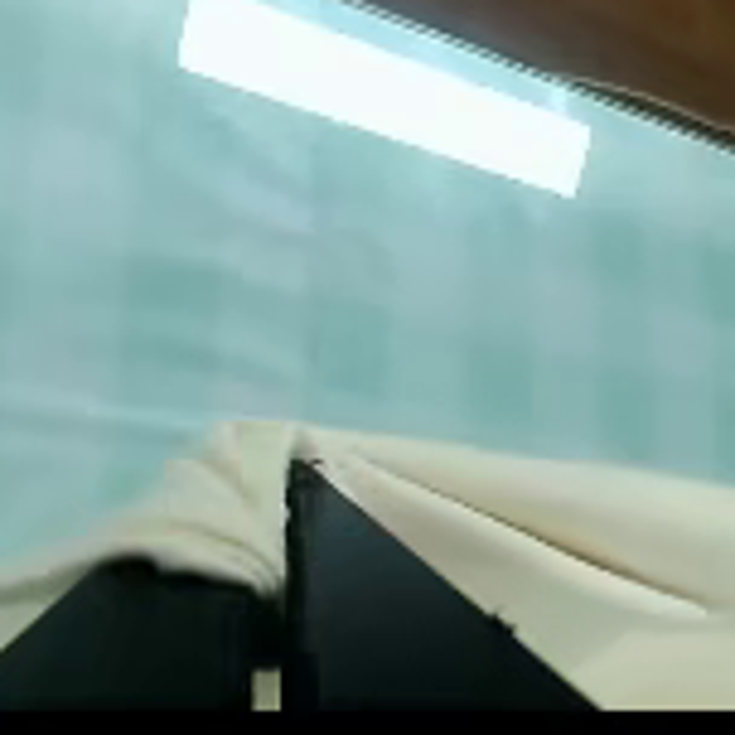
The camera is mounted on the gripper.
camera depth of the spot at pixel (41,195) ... 0.40 m.
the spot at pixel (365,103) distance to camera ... 0.49 m.
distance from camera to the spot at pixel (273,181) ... 0.46 m.
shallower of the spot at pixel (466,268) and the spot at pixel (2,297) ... The spot at pixel (2,297).
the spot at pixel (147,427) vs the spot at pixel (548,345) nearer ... The spot at pixel (147,427).
